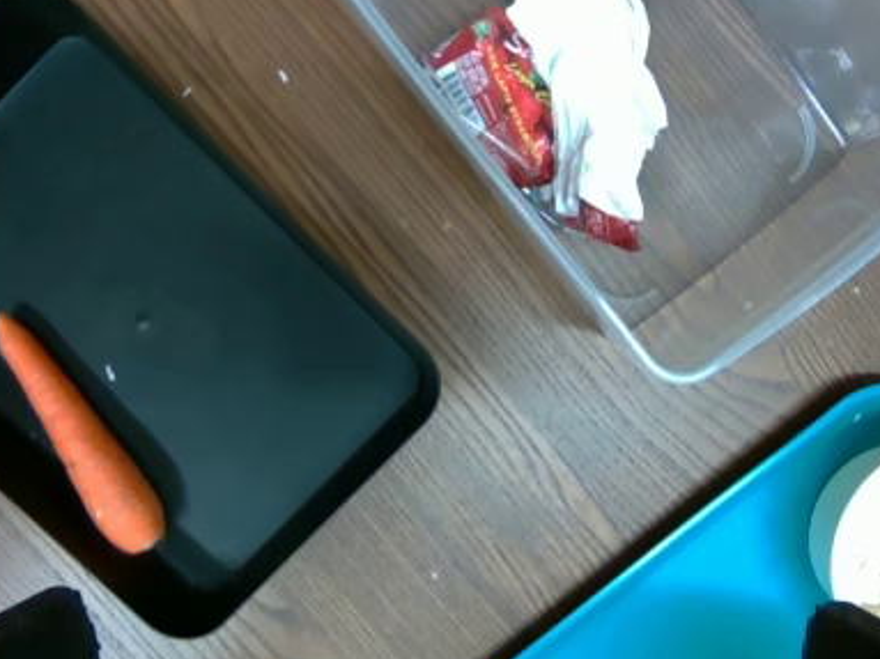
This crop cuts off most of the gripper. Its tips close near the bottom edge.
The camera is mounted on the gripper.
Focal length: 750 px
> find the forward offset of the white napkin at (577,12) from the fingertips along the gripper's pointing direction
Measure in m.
It's 0.314 meters.
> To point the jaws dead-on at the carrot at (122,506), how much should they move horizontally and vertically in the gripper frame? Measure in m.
It's 0.160 meters left and 0.149 meters down.
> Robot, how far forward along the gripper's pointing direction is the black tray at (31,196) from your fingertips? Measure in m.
Still 0.298 meters.
